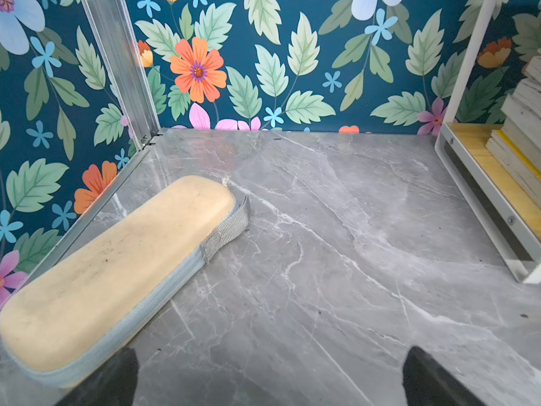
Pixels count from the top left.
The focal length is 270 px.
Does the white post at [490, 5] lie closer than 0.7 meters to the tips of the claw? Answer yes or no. Yes.
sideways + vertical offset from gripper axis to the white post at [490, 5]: 0.221 meters to the right, 0.135 meters up.
